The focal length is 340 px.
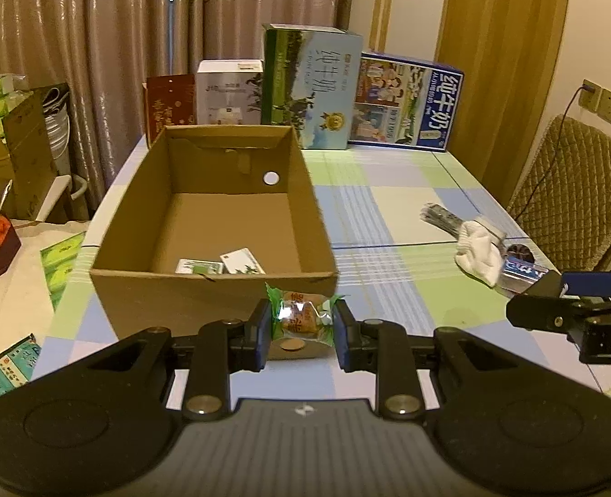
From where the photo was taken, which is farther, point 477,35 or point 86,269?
point 477,35

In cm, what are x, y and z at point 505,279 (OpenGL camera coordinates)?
(29.4, -5.0, -43.8)

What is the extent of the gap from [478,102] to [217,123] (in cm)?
75.6

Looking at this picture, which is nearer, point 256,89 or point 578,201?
point 256,89

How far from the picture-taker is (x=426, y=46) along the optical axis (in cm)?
78.8

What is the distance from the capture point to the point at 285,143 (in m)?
0.53

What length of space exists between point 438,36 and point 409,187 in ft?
1.51

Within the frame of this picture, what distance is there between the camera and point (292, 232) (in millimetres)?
523

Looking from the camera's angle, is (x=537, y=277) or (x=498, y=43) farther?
(x=498, y=43)

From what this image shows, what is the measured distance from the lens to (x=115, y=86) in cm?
133.0

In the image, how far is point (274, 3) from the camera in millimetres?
1220

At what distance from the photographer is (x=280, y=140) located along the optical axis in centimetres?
52.8

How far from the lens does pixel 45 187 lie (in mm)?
1061

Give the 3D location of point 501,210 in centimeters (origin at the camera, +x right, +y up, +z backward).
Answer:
(42.4, 7.5, -64.4)

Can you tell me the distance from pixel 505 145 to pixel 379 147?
0.55 meters

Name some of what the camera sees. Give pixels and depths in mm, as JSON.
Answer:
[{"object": "wrapped snack", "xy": [301, 316], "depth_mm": 142}]

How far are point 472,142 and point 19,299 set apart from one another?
1.38 m

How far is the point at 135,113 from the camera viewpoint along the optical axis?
57.38 inches
